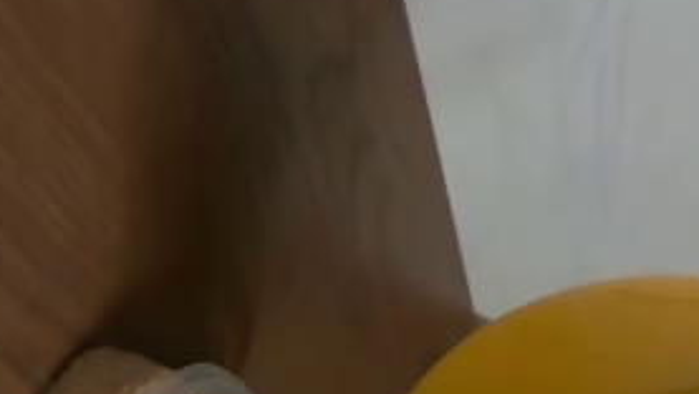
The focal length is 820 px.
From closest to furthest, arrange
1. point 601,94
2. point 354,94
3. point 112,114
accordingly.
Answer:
point 112,114
point 601,94
point 354,94

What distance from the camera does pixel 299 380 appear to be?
67.1 centimetres

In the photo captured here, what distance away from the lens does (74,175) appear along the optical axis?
378 mm

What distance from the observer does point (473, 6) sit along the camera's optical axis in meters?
0.528

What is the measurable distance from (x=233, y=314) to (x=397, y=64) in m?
0.212

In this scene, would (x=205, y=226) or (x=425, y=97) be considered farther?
(x=425, y=97)

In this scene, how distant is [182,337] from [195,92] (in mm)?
162

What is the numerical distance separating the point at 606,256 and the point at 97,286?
1.461ft

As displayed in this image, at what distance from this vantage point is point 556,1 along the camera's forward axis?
47.8 cm

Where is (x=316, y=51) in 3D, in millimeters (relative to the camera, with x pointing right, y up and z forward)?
(-20, 89, 504)

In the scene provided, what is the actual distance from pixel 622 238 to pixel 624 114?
0.524 feet

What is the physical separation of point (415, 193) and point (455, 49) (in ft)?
0.553

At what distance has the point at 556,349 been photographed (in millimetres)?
86

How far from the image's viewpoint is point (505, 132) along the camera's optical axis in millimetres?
629

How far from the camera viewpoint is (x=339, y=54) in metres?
0.528

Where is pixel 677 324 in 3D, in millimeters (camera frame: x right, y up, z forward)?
(34, -13, 85)

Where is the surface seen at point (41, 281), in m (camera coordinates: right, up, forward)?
(-0.143, -0.039, 0.385)

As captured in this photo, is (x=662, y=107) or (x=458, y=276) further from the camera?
(x=458, y=276)

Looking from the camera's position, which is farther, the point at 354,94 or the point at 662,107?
the point at 354,94

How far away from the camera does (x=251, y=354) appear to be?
583mm

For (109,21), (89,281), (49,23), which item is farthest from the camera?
(89,281)

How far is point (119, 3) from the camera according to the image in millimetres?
360

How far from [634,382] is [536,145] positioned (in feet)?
1.826
